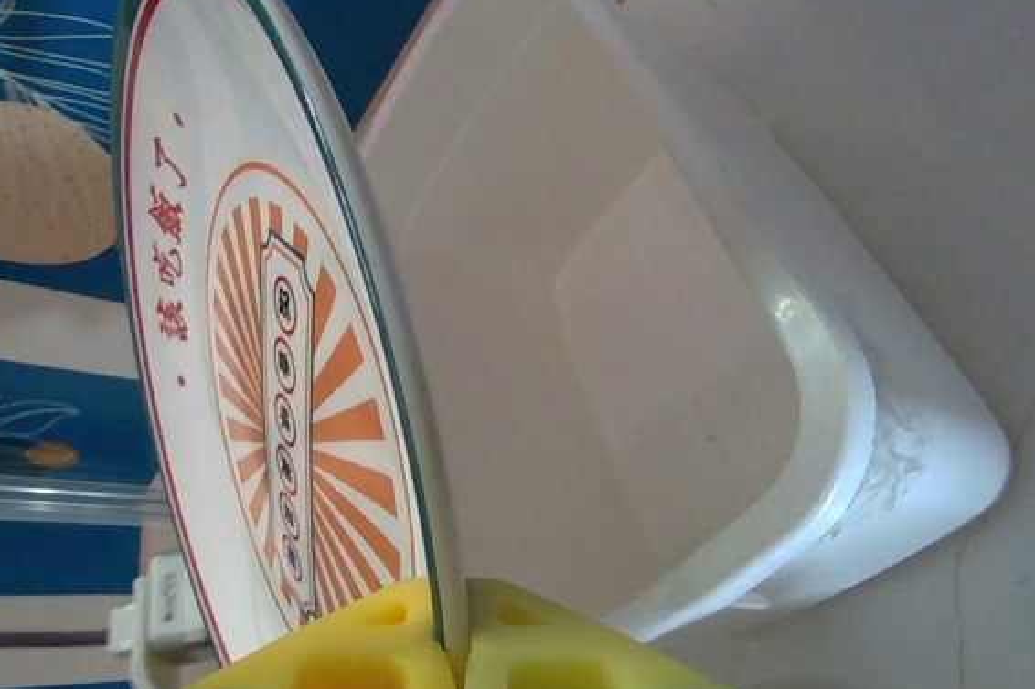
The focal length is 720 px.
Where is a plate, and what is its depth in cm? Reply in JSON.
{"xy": [289, 399], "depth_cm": 14.2}
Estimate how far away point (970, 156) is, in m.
0.319
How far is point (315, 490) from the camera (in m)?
0.141
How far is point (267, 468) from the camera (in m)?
0.163
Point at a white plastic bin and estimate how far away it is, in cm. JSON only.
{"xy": [703, 415], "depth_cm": 41.3}
